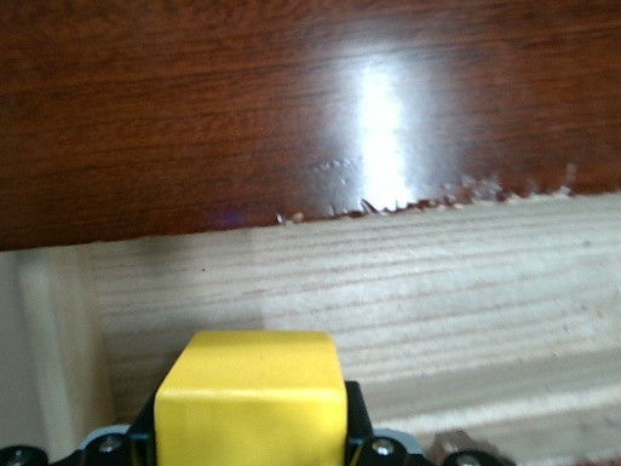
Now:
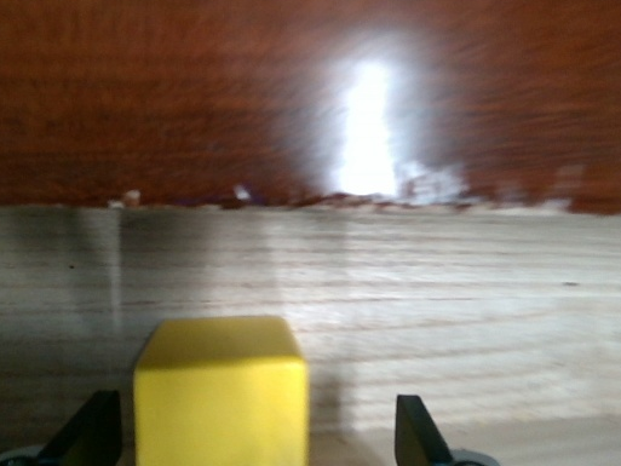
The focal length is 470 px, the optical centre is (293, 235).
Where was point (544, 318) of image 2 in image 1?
[568, 273]
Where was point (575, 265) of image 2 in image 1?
[590, 228]
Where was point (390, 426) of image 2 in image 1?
[454, 369]
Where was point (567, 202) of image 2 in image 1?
[574, 191]
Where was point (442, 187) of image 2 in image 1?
[491, 191]
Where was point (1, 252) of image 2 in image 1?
[152, 264]
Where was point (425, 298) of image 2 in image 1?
[472, 266]
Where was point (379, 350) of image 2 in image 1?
[439, 310]
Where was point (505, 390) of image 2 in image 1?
[542, 333]
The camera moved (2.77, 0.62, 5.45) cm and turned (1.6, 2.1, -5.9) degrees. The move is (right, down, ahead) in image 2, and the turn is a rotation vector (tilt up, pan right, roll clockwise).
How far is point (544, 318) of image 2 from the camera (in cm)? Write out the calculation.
In image 1: (568, 273)
Lens distortion: small
Without the rotation = (568, 273) rotated by (-1.6, -2.1, 5.9) degrees = (540, 312)
Parallax in y = 312 − 318 = -6 px, too small to triangulate
Depth ≈ 20.2 cm
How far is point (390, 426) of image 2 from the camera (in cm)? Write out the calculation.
In image 1: (454, 369)
Lens distortion: small
Without the rotation = (454, 369) rotated by (-1.6, -2.1, 5.9) degrees = (421, 397)
Parallax in x = 421 − 390 = 31 px
Pixels from centre = 421 − 293 = 128 px
Depth = (focal length × move right − pixels from centre × move ahead) / parallax = (470 × 2.77 − 128 × 5.45) / 31 = (1301.9 − 697.6) / 31 = 604.3 / 31 = 19.5 cm
